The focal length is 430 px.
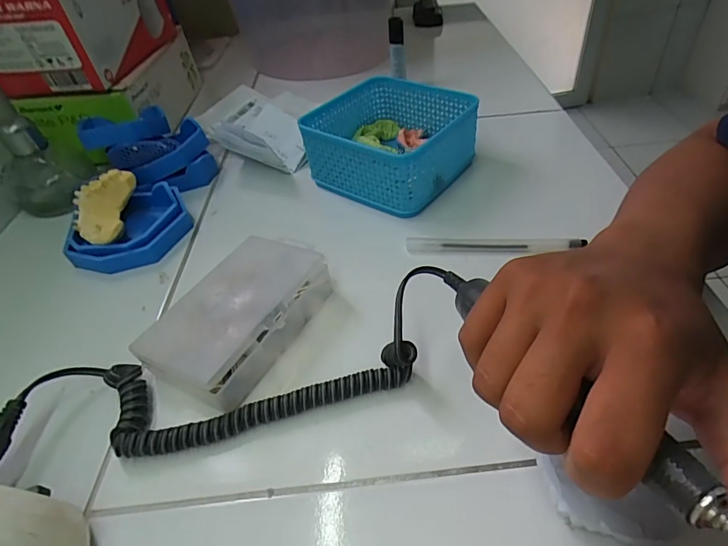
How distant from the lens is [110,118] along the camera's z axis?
0.46 m

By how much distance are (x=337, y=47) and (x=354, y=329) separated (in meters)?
0.57

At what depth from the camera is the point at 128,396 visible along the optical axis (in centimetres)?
27.4

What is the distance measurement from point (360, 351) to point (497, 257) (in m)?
0.13

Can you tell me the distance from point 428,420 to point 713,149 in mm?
274

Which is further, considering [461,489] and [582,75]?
[582,75]

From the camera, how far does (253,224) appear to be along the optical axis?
0.42 metres

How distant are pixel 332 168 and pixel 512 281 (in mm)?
257

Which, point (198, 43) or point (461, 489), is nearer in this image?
point (461, 489)

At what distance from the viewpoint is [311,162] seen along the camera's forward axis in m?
0.41

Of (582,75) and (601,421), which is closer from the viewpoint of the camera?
(601,421)

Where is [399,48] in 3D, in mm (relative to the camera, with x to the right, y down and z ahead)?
(46, -281, 537)

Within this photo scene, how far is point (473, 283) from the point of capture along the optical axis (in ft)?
0.78

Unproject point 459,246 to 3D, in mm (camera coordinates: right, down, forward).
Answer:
(78, -21, 343)

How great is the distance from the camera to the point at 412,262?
344mm

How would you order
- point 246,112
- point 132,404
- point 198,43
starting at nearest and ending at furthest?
point 132,404 → point 246,112 → point 198,43

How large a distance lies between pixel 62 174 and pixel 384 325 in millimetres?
363

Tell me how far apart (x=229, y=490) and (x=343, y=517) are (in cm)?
6.4

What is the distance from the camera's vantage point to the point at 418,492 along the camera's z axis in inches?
8.84

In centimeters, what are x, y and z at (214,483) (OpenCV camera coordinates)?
(-8.0, 11.4, 24.3)

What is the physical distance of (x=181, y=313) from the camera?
0.29 meters

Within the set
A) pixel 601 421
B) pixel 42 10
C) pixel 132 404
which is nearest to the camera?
pixel 601 421

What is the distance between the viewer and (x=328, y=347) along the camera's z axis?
303 millimetres
